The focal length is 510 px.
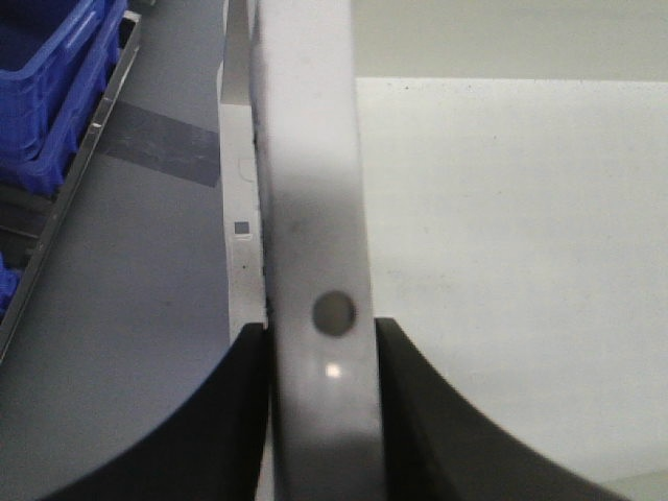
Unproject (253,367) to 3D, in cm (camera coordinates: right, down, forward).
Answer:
(-1.3, 2.6, 9.4)

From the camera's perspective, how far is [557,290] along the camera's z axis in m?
0.317

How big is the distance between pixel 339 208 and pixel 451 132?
9.97 inches

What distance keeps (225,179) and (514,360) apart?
0.197 metres

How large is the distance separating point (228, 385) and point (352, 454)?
24 millimetres

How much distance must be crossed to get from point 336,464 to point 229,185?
0.180 meters

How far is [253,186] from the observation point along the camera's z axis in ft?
0.823

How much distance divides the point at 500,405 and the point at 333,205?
0.281 m

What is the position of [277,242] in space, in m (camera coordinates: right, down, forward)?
(-0.007, 0.003, 0.085)

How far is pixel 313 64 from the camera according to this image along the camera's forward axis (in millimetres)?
91

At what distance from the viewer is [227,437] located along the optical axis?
7.3 centimetres

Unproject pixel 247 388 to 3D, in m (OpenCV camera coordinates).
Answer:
(-0.013, 0.027, 0.087)

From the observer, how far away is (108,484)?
6.2cm

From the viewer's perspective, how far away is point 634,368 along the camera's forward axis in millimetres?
340

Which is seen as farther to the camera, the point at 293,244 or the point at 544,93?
the point at 544,93

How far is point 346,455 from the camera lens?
8.7 cm

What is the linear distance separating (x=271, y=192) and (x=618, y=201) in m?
0.346

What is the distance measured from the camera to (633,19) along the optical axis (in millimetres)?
328

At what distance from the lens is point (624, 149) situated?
0.378 m

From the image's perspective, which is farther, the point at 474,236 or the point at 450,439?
the point at 474,236
